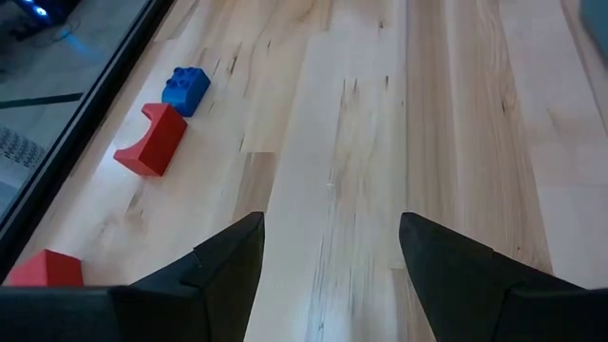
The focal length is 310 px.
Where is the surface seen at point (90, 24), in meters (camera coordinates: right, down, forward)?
(-1.847, -1.279, 2.601)

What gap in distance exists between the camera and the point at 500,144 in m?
0.207

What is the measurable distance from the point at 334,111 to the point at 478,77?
0.115 m

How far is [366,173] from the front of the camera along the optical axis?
22.3cm

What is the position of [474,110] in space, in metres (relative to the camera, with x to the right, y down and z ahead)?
(0.124, -0.047, 0.225)

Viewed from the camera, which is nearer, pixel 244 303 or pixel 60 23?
pixel 244 303

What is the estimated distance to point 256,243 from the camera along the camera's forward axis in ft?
0.299

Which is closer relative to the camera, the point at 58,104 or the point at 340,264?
the point at 340,264

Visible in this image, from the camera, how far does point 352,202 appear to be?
0.215 meters

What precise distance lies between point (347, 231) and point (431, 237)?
123 millimetres

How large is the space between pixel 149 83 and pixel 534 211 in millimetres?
383

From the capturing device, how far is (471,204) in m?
0.193

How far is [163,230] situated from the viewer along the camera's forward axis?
0.806 feet

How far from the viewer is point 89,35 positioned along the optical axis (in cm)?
249.2

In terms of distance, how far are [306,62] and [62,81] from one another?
2703 mm

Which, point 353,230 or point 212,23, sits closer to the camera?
point 353,230

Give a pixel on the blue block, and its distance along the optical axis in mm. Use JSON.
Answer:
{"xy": [185, 87], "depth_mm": 298}

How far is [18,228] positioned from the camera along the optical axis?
27.5 cm
